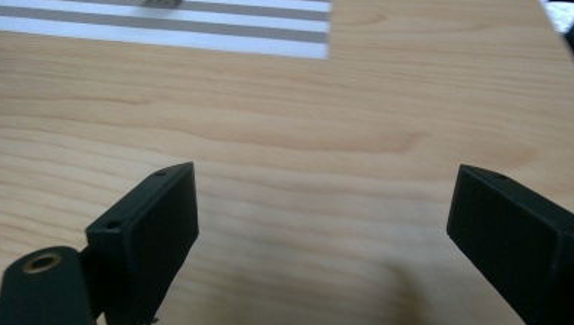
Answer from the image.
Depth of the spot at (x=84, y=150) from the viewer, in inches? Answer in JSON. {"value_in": 5.7}
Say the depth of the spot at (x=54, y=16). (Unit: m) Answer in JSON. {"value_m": 0.205}
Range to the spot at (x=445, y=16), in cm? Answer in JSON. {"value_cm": 20.4}
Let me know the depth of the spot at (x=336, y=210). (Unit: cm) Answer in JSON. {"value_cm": 12.9}
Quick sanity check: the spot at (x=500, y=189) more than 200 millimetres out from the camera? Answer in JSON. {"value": false}
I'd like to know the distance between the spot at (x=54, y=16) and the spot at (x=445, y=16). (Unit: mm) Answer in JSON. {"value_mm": 251}
